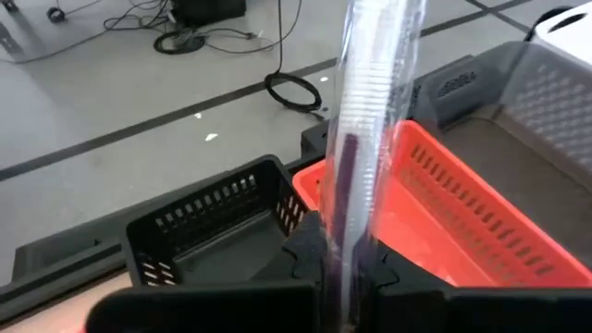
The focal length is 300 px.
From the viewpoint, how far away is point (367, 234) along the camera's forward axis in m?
0.066

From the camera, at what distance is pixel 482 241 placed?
8.41 inches

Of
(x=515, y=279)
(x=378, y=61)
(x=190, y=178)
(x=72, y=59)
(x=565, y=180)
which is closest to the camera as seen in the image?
(x=378, y=61)

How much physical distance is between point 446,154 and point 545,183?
0.430 ft

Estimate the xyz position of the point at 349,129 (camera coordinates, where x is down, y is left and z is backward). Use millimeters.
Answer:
(-8, -11, -63)

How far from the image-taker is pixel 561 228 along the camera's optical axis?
243mm

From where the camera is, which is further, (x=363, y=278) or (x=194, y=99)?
(x=194, y=99)

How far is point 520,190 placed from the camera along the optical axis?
0.265 meters

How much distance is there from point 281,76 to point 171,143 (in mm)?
609

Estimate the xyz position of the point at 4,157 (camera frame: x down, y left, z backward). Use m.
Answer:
(-0.054, 1.367, -1.378)

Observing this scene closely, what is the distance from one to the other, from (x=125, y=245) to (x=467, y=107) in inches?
12.57

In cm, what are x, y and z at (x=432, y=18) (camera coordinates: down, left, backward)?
(-107.3, -95.5, -211.8)

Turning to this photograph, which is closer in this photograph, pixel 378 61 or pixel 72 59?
pixel 378 61

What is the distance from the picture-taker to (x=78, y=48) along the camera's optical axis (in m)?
1.919

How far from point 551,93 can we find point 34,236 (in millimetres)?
1561

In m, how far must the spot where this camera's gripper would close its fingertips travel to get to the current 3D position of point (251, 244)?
0.135

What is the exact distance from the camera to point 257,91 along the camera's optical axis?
1.641 m

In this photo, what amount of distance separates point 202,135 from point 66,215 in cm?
64.1

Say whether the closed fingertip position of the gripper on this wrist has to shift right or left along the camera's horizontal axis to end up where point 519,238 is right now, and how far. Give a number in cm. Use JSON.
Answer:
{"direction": "right", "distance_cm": 13.1}

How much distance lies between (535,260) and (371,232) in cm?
18.3

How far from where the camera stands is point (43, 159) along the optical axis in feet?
4.504

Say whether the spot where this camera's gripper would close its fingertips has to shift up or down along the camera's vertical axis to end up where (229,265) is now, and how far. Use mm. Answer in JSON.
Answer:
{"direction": "down", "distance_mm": 51}

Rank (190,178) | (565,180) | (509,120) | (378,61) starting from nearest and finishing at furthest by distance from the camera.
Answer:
(378,61), (565,180), (509,120), (190,178)

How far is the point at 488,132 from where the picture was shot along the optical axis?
30.6 centimetres

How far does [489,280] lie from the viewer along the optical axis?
0.705ft

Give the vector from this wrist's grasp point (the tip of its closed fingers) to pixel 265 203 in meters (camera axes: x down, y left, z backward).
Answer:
(0.008, 0.036, -0.131)
